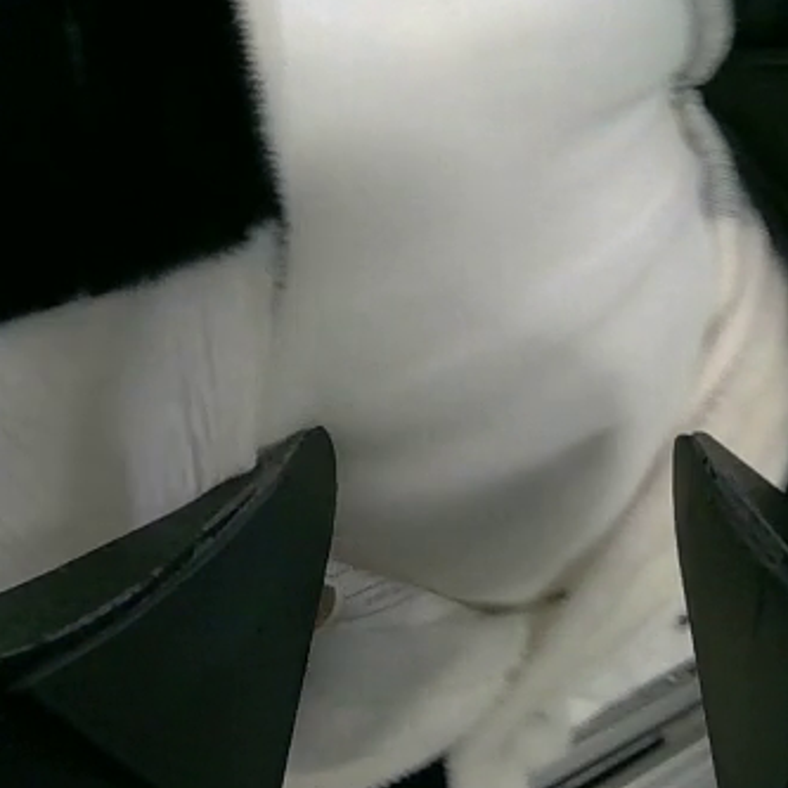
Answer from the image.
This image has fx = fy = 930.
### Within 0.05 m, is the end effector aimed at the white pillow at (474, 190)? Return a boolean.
True

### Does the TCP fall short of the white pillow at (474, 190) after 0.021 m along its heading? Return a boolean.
True

